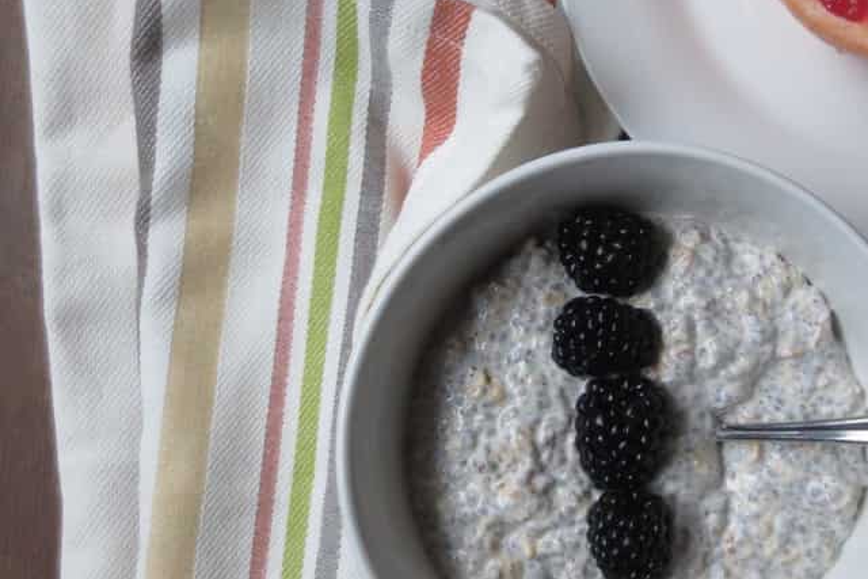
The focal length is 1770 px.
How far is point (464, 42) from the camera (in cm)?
46.5
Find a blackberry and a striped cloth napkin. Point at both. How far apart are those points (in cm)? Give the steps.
Blackberry: at (620, 430), depth ≈ 42.4 cm
Striped cloth napkin: at (242, 322), depth ≈ 48.4 cm
Offset in the image plane ≈ 10.6 cm
Depth offset = 48.4 − 42.4 = 6.0 cm
Total distance = √(offset in the image plane² + depth offset²) = √(10.6² + 6.0²) = 12.2 cm
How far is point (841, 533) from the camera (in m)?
0.44
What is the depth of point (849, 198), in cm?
47.7
